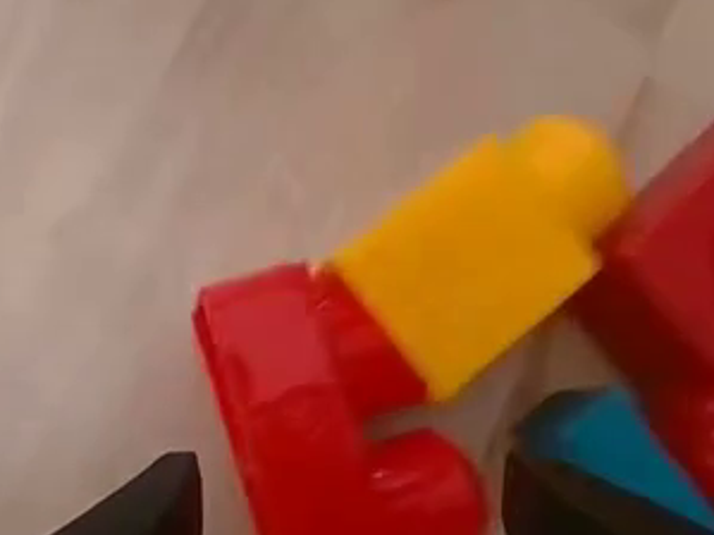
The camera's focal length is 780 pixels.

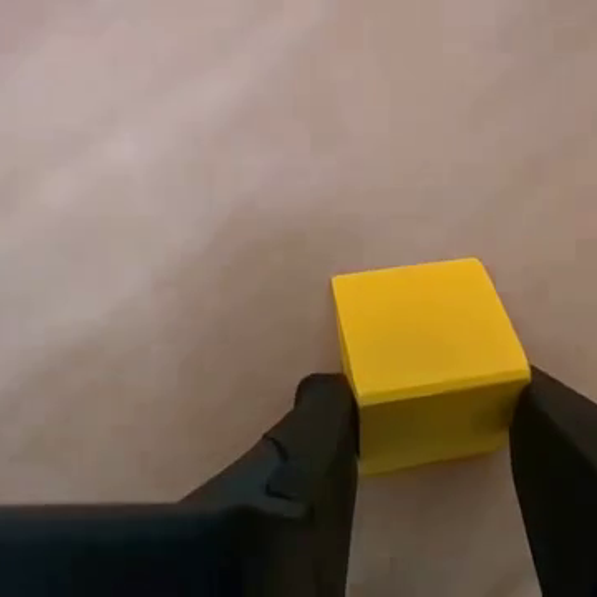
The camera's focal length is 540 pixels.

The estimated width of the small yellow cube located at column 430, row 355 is 2.9cm.
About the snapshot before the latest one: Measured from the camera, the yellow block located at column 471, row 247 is 13.3cm away.
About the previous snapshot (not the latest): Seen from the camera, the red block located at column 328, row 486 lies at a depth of 12.9cm.
